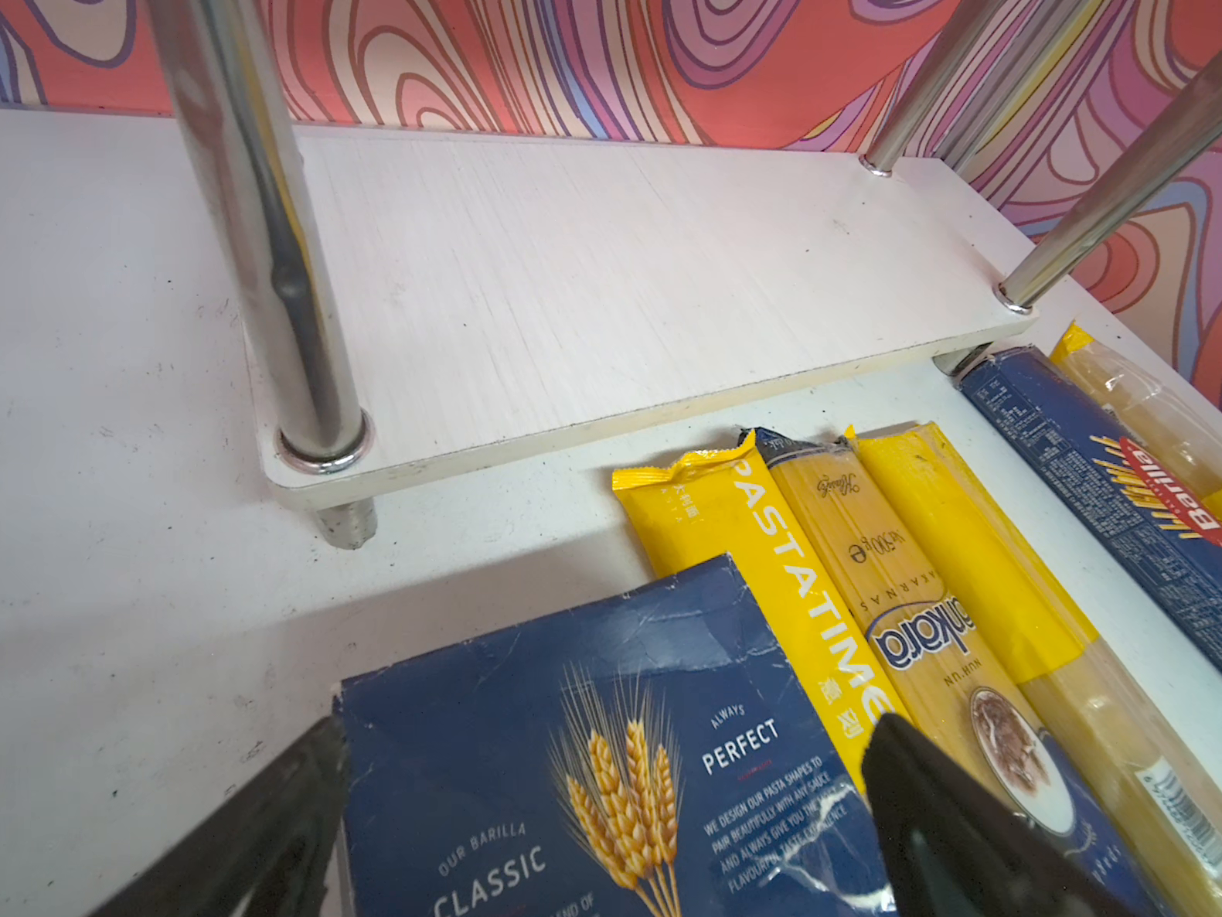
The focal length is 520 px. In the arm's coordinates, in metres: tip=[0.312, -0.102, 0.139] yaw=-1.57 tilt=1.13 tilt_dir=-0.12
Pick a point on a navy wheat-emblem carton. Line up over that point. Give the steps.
Navy wheat-emblem carton: pixel (597, 765)
Where the gripper would land: (545, 799)
Gap right in the image ≈ 0.014 m
Gap up in the image ≈ 0.008 m
Image right, in the arm's axes = (cos(yaw), sin(yaw)) = (cos(-1.57), sin(-1.57)) = (0.001, -1.000)
Image up, in the arm's axes = (-sin(yaw), cos(yaw)) = (1.000, 0.001)
Move = gap right · image right + gap up · image up = 0.014 · (0.001, -1.000) + 0.008 · (1.000, 0.001) = (0.008, -0.014) m
New position = tip + move = (0.312, -0.102) + (0.008, -0.014) = (0.320, -0.116) m
Length of the move = √(0.008² + (-0.014)²) = 0.016 m
Lined up before moving (within 0.02 m)? 0.016 < 0.02, so yes
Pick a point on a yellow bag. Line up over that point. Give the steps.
Yellow bag: pixel (705, 507)
Where the gripper would land: (545, 799)
Gap right in the image ≈ 0.078 m
Gap up in the image ≈ 0.119 m
Image right, in the arm's axes = (cos(yaw), sin(yaw)) = (cos(-1.57), sin(-1.57)) = (0.001, -1.000)
Image up, in the arm's axes = (-sin(yaw), cos(yaw)) = (1.000, 0.001)
Move = gap right · image right + gap up · image up = 0.078 · (0.001, -1.000) + 0.119 · (1.000, 0.001) = (0.119, -0.078) m
New position = tip + move = (0.312, -0.102) + (0.119, -0.078) = (0.431, -0.180) m
Length of the move = √(0.119² + (-0.078)²) = 0.142 m
Lined up before moving (within 0.02 m)? 0.142 ≥ 0.02, so no
